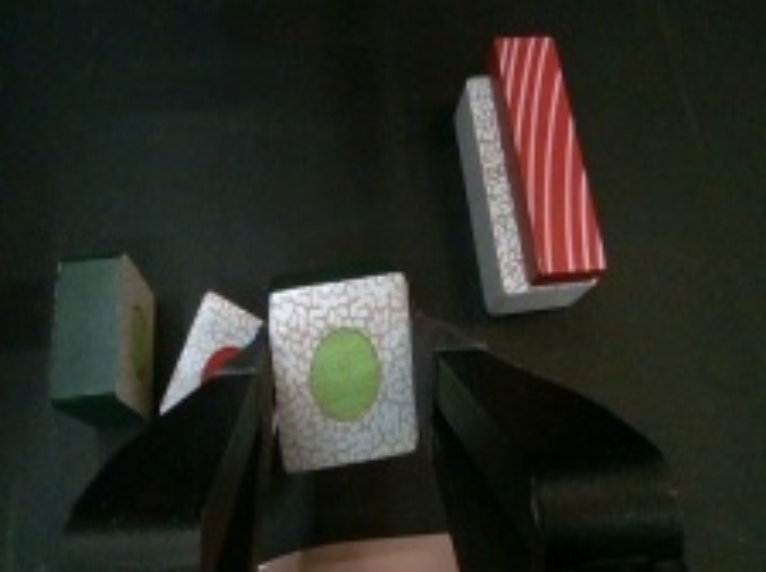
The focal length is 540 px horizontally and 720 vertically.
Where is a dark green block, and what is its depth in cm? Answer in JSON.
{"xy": [100, 338], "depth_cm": 16.2}
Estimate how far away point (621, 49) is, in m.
0.240
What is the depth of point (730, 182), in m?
0.226
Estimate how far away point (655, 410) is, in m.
0.200
